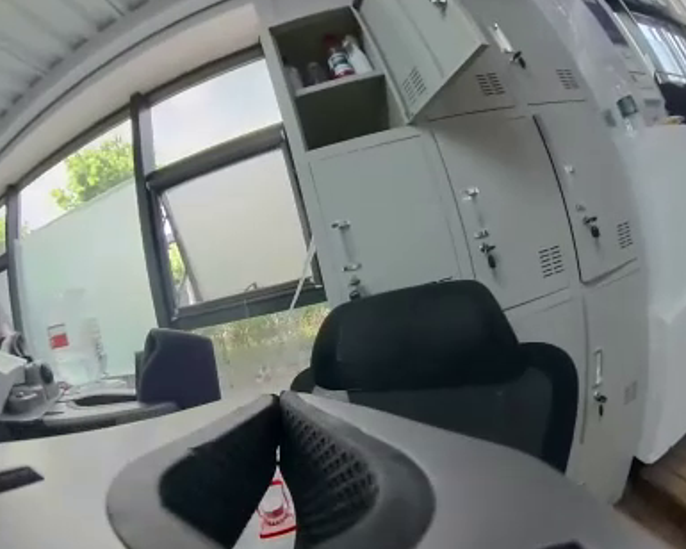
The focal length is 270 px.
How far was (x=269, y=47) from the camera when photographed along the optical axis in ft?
1.919

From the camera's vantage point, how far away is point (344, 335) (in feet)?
1.664

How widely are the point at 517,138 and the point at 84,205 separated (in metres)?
2.293

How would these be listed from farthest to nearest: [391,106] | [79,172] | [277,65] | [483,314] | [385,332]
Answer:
1. [79,172]
2. [391,106]
3. [277,65]
4. [385,332]
5. [483,314]

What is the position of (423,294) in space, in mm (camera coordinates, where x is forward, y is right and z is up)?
(485, 142, -36)

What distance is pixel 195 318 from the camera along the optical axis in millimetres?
1284

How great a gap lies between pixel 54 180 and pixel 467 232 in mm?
2661

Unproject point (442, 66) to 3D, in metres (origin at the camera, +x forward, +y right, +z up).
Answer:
(0.442, 0.210, 0.387)

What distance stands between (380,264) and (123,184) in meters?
1.681

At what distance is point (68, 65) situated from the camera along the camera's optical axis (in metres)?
0.860

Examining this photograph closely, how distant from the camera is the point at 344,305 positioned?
0.542 meters

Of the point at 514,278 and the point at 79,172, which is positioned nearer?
the point at 514,278

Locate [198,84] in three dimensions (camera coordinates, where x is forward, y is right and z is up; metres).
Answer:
(1.331, -0.866, 1.235)

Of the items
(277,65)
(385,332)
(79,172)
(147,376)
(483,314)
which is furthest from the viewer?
(79,172)

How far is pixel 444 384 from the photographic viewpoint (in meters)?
0.456

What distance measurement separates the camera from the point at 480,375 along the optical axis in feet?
1.393

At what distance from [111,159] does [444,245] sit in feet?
6.597

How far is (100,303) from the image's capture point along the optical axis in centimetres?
129.0

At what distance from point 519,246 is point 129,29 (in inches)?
81.34

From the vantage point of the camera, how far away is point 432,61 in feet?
1.509

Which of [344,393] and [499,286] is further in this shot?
[499,286]

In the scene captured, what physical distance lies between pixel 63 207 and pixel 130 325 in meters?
1.135
